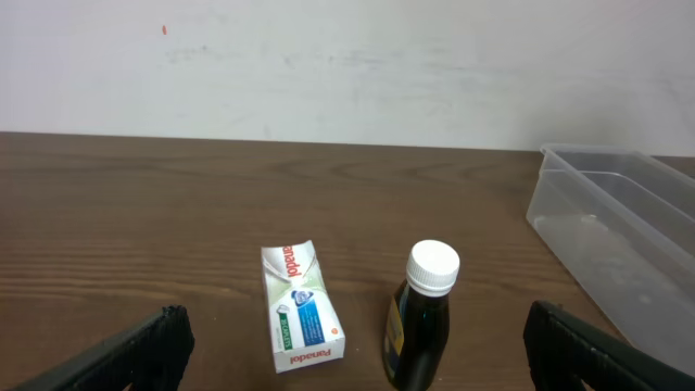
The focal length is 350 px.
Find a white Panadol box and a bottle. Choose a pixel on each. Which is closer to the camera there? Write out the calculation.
White Panadol box: at (307, 337), depth ~ 24.8 cm
Bottle: at (416, 336), depth ~ 22.1 cm
Comparison: 22.1 < 24.8
Answer: bottle
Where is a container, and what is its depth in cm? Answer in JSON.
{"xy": [611, 215], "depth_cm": 31.3}
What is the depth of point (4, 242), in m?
0.351
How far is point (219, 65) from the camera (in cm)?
53.5
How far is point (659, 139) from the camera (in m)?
0.661
